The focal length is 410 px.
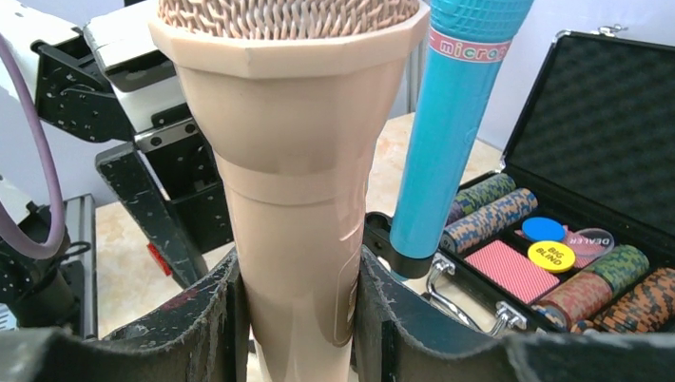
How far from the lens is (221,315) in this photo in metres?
0.090

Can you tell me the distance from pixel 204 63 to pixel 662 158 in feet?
1.964

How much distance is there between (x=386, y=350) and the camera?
0.271 ft

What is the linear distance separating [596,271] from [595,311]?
0.045 m

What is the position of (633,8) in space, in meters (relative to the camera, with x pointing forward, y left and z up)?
(0.548, -0.380, 0.235)

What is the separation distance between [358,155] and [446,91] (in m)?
0.132

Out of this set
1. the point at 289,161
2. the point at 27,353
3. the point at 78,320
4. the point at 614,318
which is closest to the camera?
the point at 27,353

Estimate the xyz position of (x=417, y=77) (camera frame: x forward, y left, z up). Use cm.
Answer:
(95.0, -18.1, 25.8)

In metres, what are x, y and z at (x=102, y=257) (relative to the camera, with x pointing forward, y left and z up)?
(0.592, 0.352, -0.100)

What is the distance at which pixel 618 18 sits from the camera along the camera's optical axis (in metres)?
0.566

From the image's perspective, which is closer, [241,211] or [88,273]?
[241,211]

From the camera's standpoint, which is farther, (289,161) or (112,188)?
(112,188)

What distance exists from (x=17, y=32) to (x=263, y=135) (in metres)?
0.307

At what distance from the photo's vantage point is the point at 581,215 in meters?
0.547

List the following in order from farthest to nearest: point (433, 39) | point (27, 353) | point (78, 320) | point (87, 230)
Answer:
1. point (87, 230)
2. point (78, 320)
3. point (433, 39)
4. point (27, 353)

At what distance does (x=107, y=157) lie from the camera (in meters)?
0.201

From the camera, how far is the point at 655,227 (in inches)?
20.04

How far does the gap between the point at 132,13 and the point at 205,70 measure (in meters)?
0.149

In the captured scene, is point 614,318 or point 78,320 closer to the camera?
point 614,318

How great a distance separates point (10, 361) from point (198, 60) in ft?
0.158

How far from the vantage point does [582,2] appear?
0.599m

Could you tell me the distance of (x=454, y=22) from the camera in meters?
0.177

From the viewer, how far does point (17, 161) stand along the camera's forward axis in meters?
0.658
